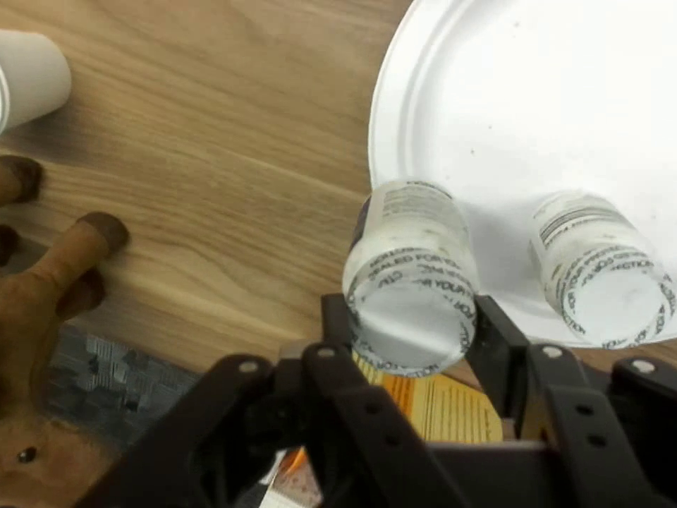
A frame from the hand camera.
Which lies at the greater depth: pixel (415, 459) or pixel (87, 133)? Answer in a sentence. Of the pair pixel (415, 459) and pixel (87, 133), the one farther out is pixel (87, 133).
Work out how far pixel (558, 327) is from pixel (87, 133). Answer in a sentence. From pixel (558, 327) to pixel (87, 133) it is 299 mm.
Between pixel (558, 327) and pixel (174, 275), which is at greater depth? Answer in a sentence. Comparing pixel (558, 327) with pixel (174, 275), the object at greater depth is pixel (174, 275).
Camera-to-pixel (542, 195) range? Answer in a sentence. From the viewpoint of this photo, pixel (542, 195) is 275 mm away.
What distance separates pixel (560, 63) from the camera? Answer in a sentence. From the viewpoint of this photo, pixel (560, 63) is 249 mm away.
Checking: how far is pixel (487, 99) from my camera right now? Answer in a sentence. In camera coordinates, pixel (487, 99) has a depth of 261 mm.
Between pixel (560, 63) and pixel (415, 459), how far is it? Answer in a sentence. The distance separating pixel (415, 459) and pixel (560, 63) is roughly 226 mm.
